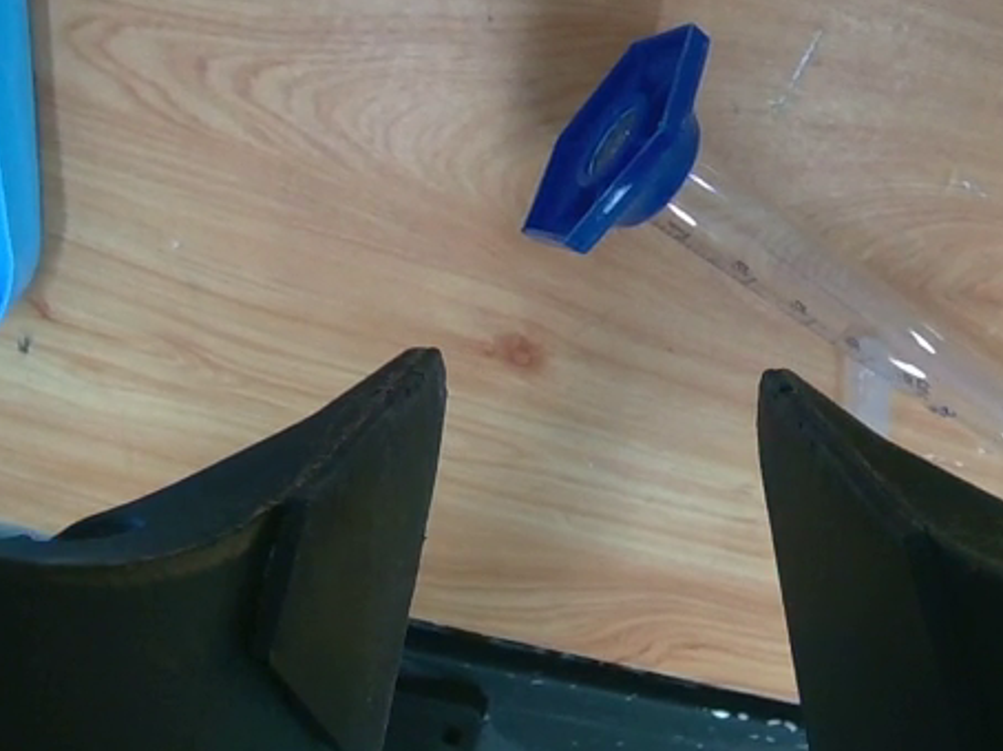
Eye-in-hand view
> The blue cap — real length? Round it. Don't use digits.
Two inches.
> Please tell me the depth of the blue cap as seen from the camera. Round it. Don't use digits.
Seven inches.
